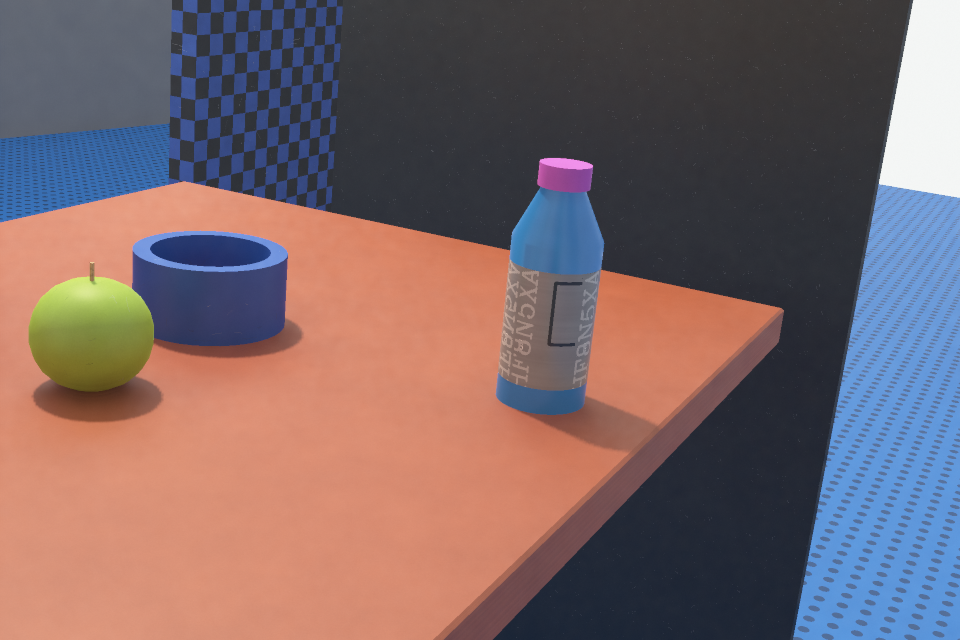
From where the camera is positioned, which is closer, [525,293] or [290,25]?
[525,293]

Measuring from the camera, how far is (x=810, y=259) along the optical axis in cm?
126.5

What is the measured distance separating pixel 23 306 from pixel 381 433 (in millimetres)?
291

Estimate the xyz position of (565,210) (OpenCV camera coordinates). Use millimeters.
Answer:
(47, -60, 715)

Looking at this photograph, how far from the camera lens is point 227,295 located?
793mm

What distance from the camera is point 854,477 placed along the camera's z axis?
7.526 ft

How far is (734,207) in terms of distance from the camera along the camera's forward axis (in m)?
1.29

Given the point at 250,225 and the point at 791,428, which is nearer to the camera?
the point at 250,225

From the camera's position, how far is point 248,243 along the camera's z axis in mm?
863

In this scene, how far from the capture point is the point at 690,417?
800mm

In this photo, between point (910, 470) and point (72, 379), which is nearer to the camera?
point (72, 379)

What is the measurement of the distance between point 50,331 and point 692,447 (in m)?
0.83

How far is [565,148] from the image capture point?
1352 millimetres

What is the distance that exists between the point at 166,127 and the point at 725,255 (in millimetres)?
3898

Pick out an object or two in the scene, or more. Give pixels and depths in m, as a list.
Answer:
- bottle [551,294]: 0.720 m

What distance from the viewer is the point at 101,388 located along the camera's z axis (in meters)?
0.70

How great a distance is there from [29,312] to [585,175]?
1.222 ft

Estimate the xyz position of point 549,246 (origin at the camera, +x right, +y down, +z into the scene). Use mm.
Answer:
(38, -40, 713)
